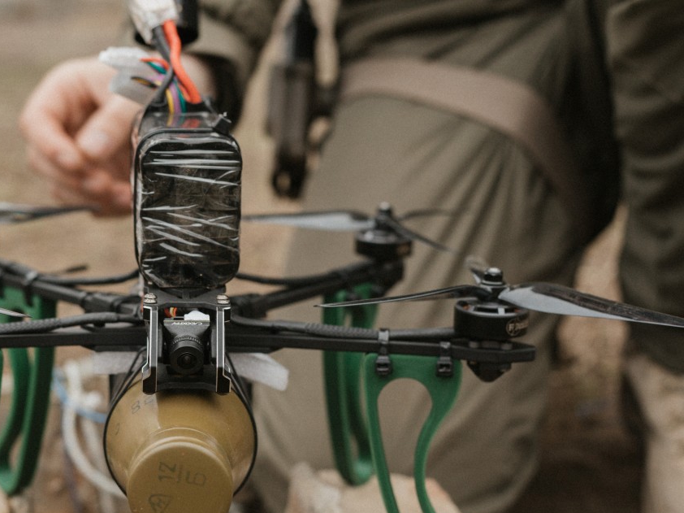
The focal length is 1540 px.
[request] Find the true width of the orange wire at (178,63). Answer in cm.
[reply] 0.5
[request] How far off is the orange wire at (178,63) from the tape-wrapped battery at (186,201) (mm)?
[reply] 90
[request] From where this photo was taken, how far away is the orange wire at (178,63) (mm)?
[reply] 752
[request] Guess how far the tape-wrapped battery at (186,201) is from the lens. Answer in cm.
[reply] 69.8
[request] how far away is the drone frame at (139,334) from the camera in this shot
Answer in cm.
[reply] 73.1
